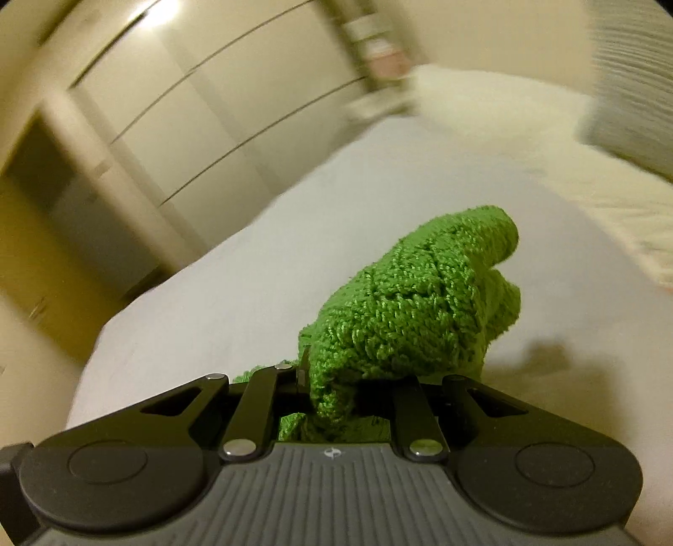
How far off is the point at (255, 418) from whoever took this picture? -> 68 millimetres
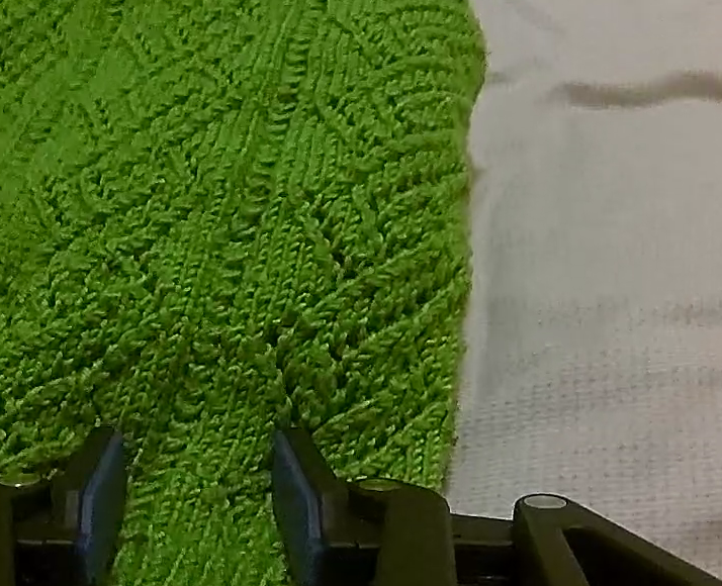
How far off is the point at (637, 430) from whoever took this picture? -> 172 millimetres
